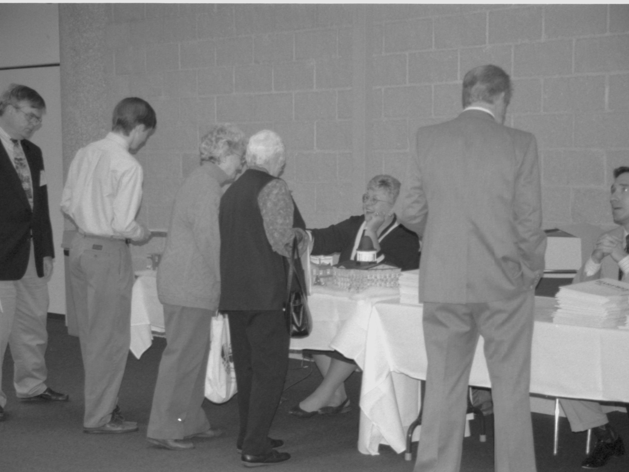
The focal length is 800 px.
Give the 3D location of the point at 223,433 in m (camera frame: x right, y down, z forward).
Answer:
(-0.39, 0.84, 3.38)

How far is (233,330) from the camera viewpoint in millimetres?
2890

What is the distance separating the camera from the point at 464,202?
2.38 m

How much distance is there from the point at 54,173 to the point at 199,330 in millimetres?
3537

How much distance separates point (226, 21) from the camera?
5.16m

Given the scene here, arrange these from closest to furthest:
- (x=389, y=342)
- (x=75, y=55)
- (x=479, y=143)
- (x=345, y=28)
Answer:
(x=479, y=143), (x=389, y=342), (x=345, y=28), (x=75, y=55)

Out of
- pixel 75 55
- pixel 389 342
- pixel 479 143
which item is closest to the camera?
pixel 479 143

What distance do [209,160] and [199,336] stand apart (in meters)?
0.67

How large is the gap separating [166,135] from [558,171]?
2.76 metres

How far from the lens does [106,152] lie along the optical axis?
3202mm

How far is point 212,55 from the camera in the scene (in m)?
5.25

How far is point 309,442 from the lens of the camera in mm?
3266

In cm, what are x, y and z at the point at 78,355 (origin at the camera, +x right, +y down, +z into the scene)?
(-149, 75, 501)

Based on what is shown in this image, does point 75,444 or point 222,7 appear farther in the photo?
point 222,7

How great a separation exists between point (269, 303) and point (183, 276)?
39 centimetres

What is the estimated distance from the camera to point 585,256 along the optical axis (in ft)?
12.4

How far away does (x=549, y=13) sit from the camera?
395cm

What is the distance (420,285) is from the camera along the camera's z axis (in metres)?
2.50

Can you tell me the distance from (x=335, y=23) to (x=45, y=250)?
2144 millimetres

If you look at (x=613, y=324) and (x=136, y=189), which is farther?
(x=136, y=189)

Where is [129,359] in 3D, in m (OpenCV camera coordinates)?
(-1.15, 0.76, 4.94)

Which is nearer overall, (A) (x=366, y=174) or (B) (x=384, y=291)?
(B) (x=384, y=291)

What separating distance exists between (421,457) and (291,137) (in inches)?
110
